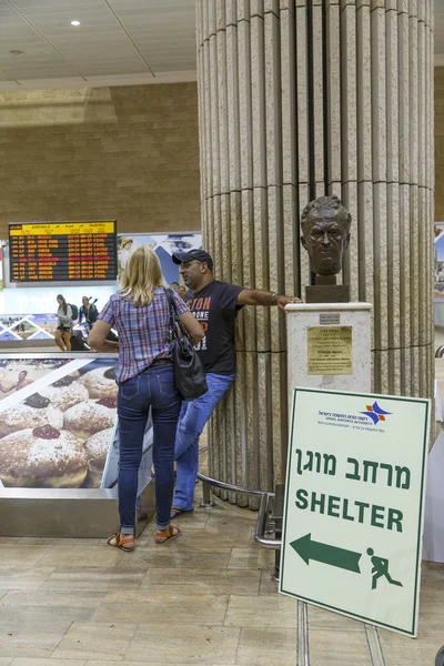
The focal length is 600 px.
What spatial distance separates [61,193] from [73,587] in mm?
10185

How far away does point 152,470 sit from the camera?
401 centimetres

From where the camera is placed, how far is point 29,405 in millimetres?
3895

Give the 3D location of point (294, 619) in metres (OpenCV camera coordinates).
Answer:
(0.31, 1.23, 2.55)

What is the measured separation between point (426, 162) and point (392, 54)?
2.35ft

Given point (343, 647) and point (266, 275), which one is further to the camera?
point (266, 275)

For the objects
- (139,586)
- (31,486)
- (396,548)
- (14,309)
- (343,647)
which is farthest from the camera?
(14,309)

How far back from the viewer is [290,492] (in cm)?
212

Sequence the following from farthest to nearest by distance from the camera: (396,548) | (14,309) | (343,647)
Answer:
(14,309), (343,647), (396,548)

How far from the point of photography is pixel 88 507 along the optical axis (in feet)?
11.3

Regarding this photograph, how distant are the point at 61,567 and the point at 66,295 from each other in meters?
7.28

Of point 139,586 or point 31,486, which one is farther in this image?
point 31,486

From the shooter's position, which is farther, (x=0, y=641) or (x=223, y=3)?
(x=223, y=3)

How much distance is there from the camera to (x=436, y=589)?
2828mm

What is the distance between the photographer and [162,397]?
3217 millimetres

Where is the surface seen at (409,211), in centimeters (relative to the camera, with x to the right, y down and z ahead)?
(118, -77, 377)

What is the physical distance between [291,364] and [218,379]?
3.12 feet

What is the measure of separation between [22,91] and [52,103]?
633 millimetres

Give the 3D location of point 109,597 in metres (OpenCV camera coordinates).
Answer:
(-0.52, 1.23, 2.76)

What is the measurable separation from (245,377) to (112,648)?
1922mm

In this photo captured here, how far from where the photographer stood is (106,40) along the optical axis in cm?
943

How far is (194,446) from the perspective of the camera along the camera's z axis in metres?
3.87

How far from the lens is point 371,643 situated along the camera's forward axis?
7.32ft
